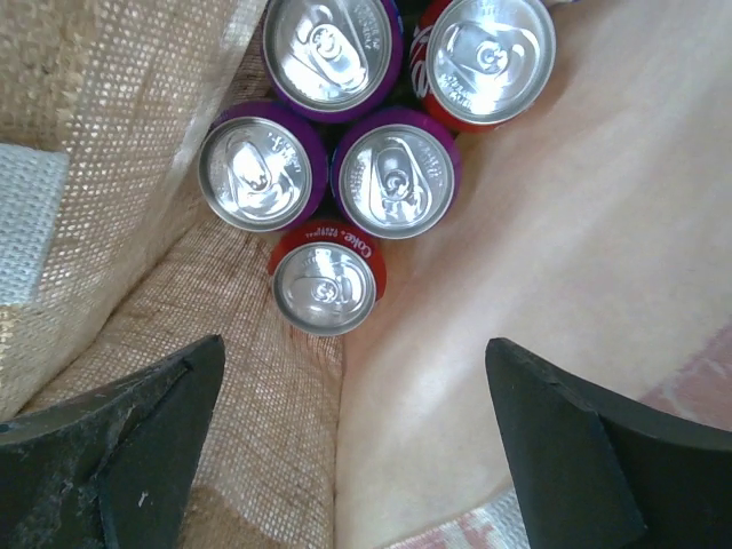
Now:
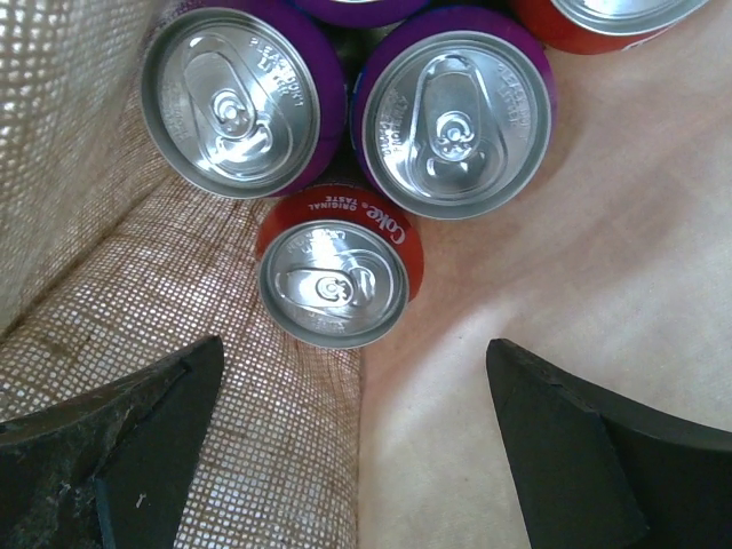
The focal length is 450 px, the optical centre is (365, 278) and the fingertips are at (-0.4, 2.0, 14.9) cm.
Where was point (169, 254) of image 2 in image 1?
[204, 269]
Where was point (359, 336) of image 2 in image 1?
[342, 326]
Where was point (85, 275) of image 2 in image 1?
[150, 283]
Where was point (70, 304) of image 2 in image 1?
[143, 300]
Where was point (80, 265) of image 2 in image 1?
[146, 279]
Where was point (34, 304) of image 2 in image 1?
[121, 302]
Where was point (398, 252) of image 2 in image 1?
[367, 263]
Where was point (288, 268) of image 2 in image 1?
[293, 277]
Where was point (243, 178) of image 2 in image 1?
[260, 218]
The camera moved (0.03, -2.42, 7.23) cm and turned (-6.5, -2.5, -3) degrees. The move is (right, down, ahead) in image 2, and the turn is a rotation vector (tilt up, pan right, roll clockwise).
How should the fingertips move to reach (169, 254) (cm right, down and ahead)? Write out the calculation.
Match in image 1: (204, 269)
Lens distortion: small
With the camera's turn undone = (204, 269) rotated by (6.5, 2.5, 3) degrees = (226, 210)
Parallax in x = 226 - 169 = 57 px
Pixels from centre = 226 - 365 = -139 px
Depth = (focal length * move right - pixels from centre * move ahead) / parallax = (450 * 0.03 - (-139) * 7.23) / 57 = (13.5 - (-1004.97)) / 57 = 1018.47 / 57 = 17.9 cm
Right of the camera = (x - centre x) * depth / focal length = (169 - 365) * 17.9 / 450 = -7.8 cm
Down from the camera = (y - centre y) * depth / focal length = (254 - 278) * 17.9 / 450 = -1.0 cm
Offset = (right, down, depth) - fingertips = (-7.8, -1.0, 17.9) - (-0.4, 2.0, 14.9) = (-7.4, -3.0, 3.0) cm
Between the fingers? no
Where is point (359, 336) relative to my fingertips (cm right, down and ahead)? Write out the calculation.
Match in image 1: (342, 326)
Lens distortion: small
With the camera's turn undone = (342, 326) rotated by (6.5, 2.5, 3) degrees = (361, 274)
Parallax in y = 274 - 336 = -62 px
Pixels from centre = 274 - 278 = -4 px
Depth = (focal length * move down - pixels from centre * move ahead) / parallax = (450 * (-2.42) - (-4) * 7.23) / (-62) = (-1089 - (-28.92)) / (-62) = -1060.08 / (-62) = 17.1 cm
Right of the camera = (x - centre x) * depth / focal length = (359 - 365) * 17.1 / 450 = -0.2 cm
Down from the camera = (y - centre y) * depth / focal length = (336 - 278) * 17.1 / 450 = 2.2 cm
Offset = (right, down, depth) - fingertips = (-0.2, 2.2, 17.1) - (-0.4, 2.0, 14.9) = (0.2, 0.2, 2.2) cm
Between the fingers? no
